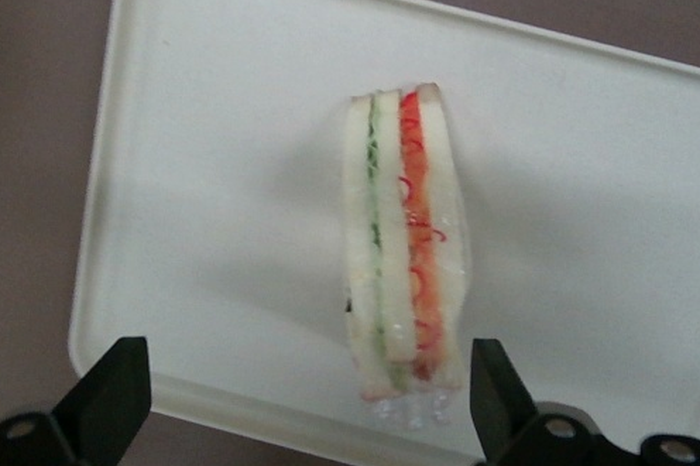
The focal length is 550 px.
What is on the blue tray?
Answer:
The tray is white; a sandwich is on it.
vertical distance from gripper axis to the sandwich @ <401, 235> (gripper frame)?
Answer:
0.014 meters up.
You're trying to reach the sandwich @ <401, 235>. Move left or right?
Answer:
Right.
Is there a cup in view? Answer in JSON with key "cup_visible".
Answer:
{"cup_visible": false}
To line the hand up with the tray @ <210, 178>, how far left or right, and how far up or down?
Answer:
0.068 meters left; 0.024 meters up.
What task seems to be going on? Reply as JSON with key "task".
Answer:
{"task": "gripping the wrapped sandwich on the tray"}
